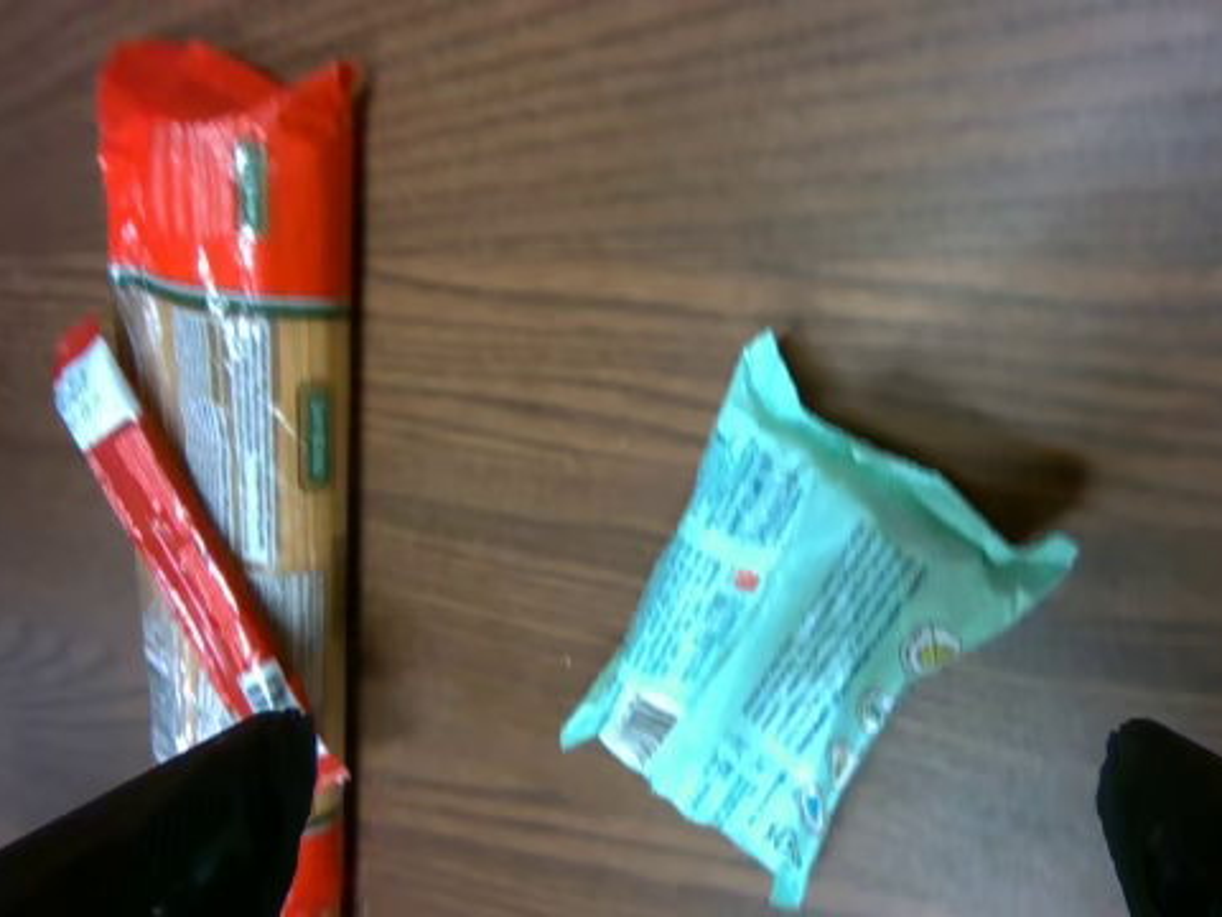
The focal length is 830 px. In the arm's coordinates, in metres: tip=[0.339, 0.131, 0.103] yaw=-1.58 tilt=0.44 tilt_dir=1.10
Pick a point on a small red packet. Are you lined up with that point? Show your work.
Small red packet: at (154, 500)
Spot straight below the gripper: (866, 542)
Error right in the picture ≈ -0.213 m
Error up in the picture ≈ -0.016 m (measured in the arm's xy plane; from this camera angle, the point appears above the landing spot)
Picture right, in the arm's axes = (cos(yaw), sin(yaw)) = (cos(-1.58), sin(-1.58)) = (-0.009, -1.000)
Picture up, in the arm's axes = (-sin(yaw), cos(yaw)) = (1.000, -0.009)
Move = error right × picture right + error up × picture up = -0.213 × (-0.009, -1.000) + (-0.016) × (1.000, -0.009) = (-0.014, 0.213) m
New position = tip + move = (0.339, 0.131) + (-0.014, 0.213) = (0.325, 0.344) m
Length of the move = √((-0.014)² + 0.213²) = 0.213 m
Lined up (within 0.02 m)? 0.213 ≥ 0.02, so no
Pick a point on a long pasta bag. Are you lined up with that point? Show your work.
Long pasta bag: at (227, 143)
Spot straight below the gripper: (866, 542)
Error right in the picture ≈ -0.175 m
Error up in the picture ≈ 0.084 m
Picture right, in the arm's axes = (cos(yaw), sin(yaw)) = (cos(-1.58), sin(-1.58)) = (-0.009, -1.000)
Picture up, in the arm's axes = (-sin(yaw), cos(yaw)) = (1.000, -0.009)
Move = error right × picture right + error up × picture up = -0.175 × (-0.009, -1.000) + 0.084 × (1.000, -0.009) = (0.086, 0.174) m
New position = tip + move = (0.339, 0.131) + (0.086, 0.174) = (0.425, 0.305) m
Length of the move = √(0.086² + 0.174²) = 0.194 m
Lined up (within 0.02 m)? 0.194 ≥ 0.02, so no
